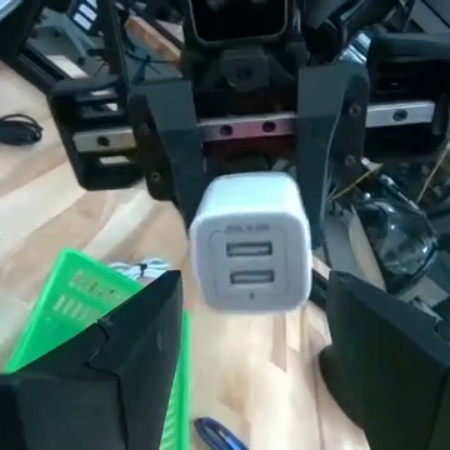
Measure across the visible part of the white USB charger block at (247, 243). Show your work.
True span: about 3.0 cm
Edges: (191, 248), (309, 238)
Span in pixels = sqrt((309 - 191)^2 + (248 - 238)^2) = 118 px
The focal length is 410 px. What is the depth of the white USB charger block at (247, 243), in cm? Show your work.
Depth = focal length * true span / span in pixels = 410 * 3.0 / 118 = 10.4 cm
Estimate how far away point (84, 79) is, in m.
0.19
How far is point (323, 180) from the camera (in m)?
0.14
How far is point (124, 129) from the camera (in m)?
0.20
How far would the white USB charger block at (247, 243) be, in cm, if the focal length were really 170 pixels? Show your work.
Depth = focal length * true span / span in pixels = 170 * 3.0 / 118 = 4.3 cm
